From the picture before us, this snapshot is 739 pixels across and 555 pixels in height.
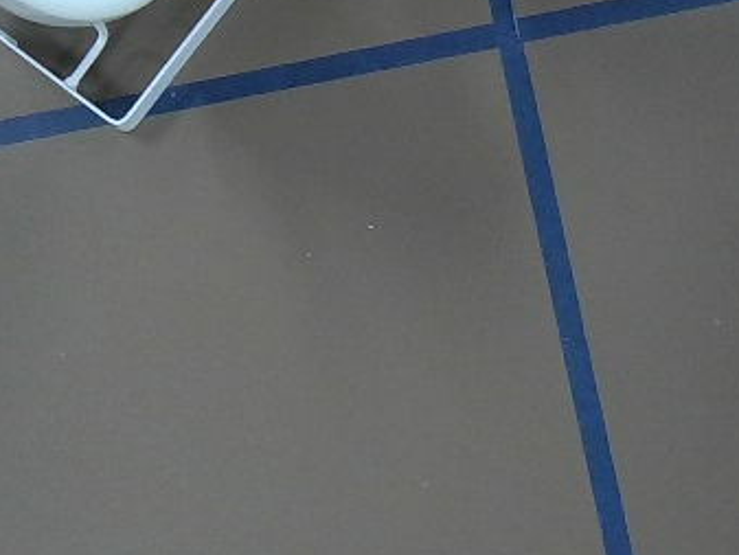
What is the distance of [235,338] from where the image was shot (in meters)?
0.39

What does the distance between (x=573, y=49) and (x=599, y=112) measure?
27 mm

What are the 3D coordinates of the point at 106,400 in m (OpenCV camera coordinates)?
(-0.101, 0.047, 0.390)

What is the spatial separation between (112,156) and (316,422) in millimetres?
129

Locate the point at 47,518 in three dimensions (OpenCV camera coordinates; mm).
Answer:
(-123, 92, 388)

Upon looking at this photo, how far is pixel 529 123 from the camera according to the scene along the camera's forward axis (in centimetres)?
39.5

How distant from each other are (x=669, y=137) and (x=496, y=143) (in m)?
0.07

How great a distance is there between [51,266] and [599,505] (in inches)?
8.99

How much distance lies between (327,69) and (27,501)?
0.20 m

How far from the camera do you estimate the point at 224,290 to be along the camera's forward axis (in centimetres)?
39.1

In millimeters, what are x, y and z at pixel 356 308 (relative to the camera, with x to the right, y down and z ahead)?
(-5, 12, 392)

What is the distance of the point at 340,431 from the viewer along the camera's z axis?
39.0 cm

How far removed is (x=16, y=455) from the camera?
0.39 meters

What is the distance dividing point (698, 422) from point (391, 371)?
11.8 cm

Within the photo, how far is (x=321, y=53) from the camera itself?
0.39 metres

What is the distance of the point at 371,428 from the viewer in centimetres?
39.1

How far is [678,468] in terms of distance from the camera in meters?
0.39

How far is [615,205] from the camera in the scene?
0.39 metres
